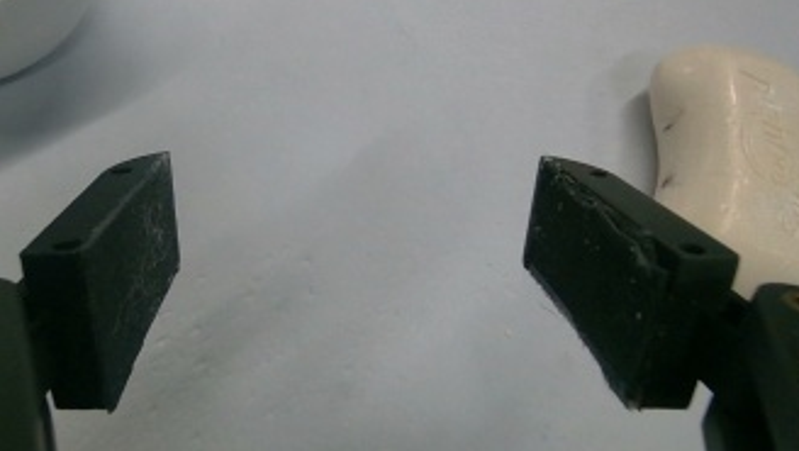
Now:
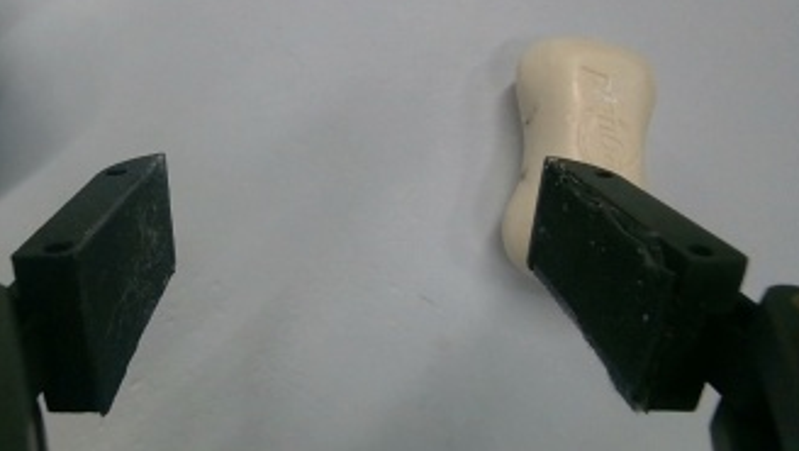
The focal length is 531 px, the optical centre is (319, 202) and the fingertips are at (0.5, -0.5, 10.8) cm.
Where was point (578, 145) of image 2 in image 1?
[742, 149]
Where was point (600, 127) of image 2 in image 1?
[765, 134]
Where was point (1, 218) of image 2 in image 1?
[68, 154]
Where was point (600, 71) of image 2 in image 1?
[760, 78]
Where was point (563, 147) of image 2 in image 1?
[721, 151]
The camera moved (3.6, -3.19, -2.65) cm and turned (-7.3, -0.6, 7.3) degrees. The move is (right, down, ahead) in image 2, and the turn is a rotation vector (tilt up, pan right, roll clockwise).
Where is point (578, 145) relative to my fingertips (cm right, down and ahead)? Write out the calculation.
In image 1: (742, 149)
Lens distortion: small
With the camera's turn undone = (742, 149) rotated by (7.3, 0.6, -7.3) degrees = (748, 23)
Disparity in x = 748 − 578 = 170 px
Pixels from centre = 748 − 319 = 429 px
Depth = (focal length × move right − pixels from centre × move ahead) ÷ disparity = (531 × 3.6 − 429 × (-2.65)) ÷ 170 = (1911.6 − (-1136.85)) ÷ 170 = 3048.45 ÷ 170 = 17.9 cm
Right of the camera = (x − centre x) × depth ÷ focal length = (578 − 319) × 17.9 ÷ 531 = 8.7 cm
Down from the camera = (y − centre y) × depth ÷ focal length = (145 − 202) × 17.9 ÷ 531 = -1.9 cm
From the fingertips = (right, down, depth) − fingertips = (8.7, -1.9, 17.9) − (0.5, -0.5, 10.8) = (8.2, -1.4, 7.1) cm
Between the fingers? no
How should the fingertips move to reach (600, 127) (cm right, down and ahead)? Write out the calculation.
In image 1: (765, 134)
Lens distortion: small
With the camera's turn undone = (765, 134) rotated by (7.3, 0.6, -7.3) degrees = (772, 3)
Disparity in x = 772 − 600 = 172 px
Pixels from centre = 772 − 319 = 453 px
Depth = (focal length × move right − pixels from centre × move ahead) ÷ disparity = (531 × 3.6 − 453 × (-2.65)) ÷ 172 = (1911.6 − (-1200.45)) ÷ 172 = 3112.05 ÷ 172 = 18.1 cm
Right of the camera = (x − centre x) × depth ÷ focal length = (600 − 319) × 18.1 ÷ 531 = 9.6 cm
Down from the camera = (y − centre y) × depth ÷ focal length = (127 − 202) × 18.1 ÷ 531 = -2.6 cm
From the fingertips = (right, down, depth) − fingertips = (9.6, -2.6, 18.1) − (0.5, -0.5, 10.8) = (9.1, -2.1, 7.3) cm
Between the fingers? no
